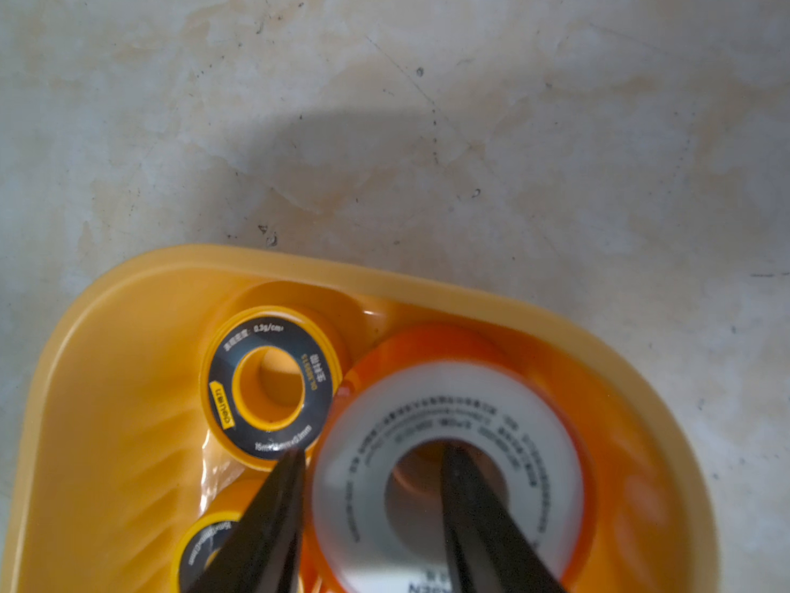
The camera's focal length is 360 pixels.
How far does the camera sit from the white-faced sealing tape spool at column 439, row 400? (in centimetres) 8.6 centimeters
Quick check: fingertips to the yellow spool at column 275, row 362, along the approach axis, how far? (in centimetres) 4.9 centimeters
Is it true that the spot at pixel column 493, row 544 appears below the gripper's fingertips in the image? Yes
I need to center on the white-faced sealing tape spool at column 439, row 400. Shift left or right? Right
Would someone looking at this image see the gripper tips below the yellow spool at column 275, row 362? Yes
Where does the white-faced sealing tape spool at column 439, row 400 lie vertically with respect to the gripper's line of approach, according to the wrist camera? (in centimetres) 2.3 centimeters up
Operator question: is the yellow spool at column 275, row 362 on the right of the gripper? No
